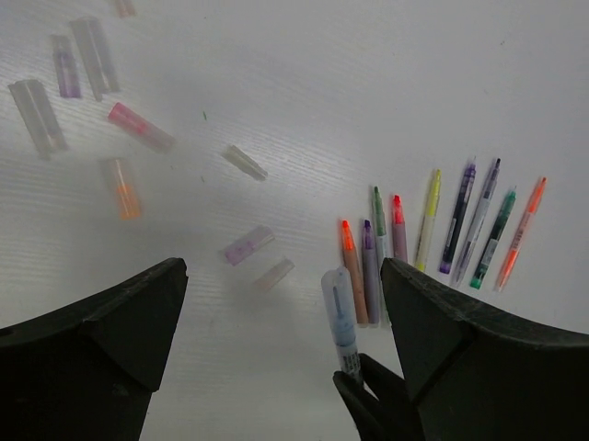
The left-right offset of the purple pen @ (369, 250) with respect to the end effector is 7 centimetres right.
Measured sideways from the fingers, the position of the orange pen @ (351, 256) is 5 centimetres right.
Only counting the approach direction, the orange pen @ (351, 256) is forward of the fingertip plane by 9 centimetres.
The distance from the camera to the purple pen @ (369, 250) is 32 centimetres.
